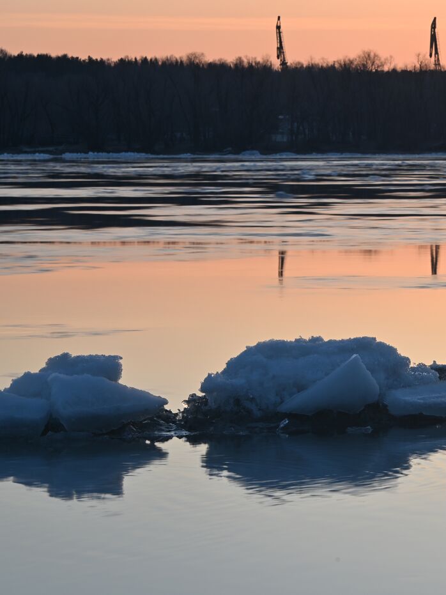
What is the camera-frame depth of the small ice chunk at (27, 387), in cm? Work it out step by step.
Edges: (5, 389), (49, 394)
True size parallel to the image plane ≈ 22.3 cm
Size in the image = √((49 - 5)² + (394 - 389)²) = 44 px
Focal length ≈ 2380 px
Depth = focal length · true size / size in the image = 2380 · 22.3 / 44 = 1206.2 cm
